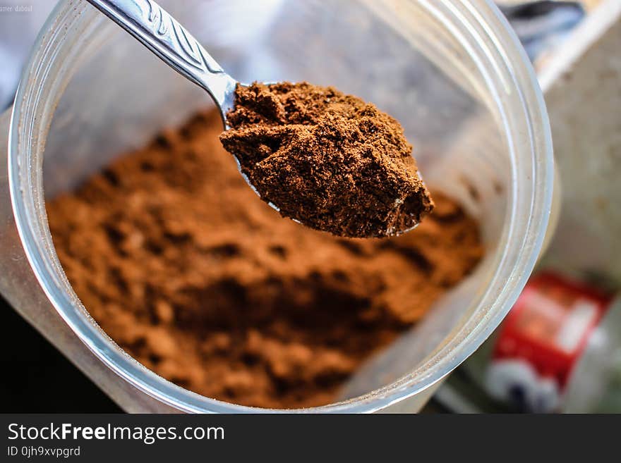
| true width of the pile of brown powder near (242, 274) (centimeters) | 8.5 |
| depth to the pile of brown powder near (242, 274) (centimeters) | 21.6 |
